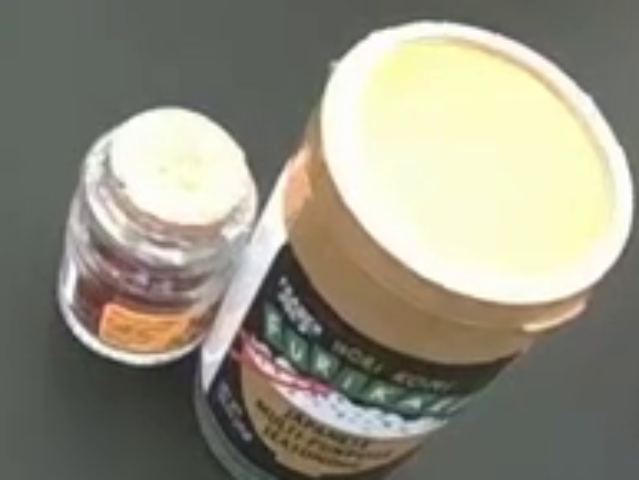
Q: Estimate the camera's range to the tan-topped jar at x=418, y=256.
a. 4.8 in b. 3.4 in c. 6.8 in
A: c.
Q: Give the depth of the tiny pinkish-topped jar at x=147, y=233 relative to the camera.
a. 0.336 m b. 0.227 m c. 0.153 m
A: b.
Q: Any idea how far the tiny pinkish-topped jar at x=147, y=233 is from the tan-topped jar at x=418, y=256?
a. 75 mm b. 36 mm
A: a.
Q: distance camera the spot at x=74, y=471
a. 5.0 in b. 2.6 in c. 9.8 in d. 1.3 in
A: c.
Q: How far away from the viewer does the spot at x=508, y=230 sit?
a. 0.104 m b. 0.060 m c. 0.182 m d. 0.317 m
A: c.
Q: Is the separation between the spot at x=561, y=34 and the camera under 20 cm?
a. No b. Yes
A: a.
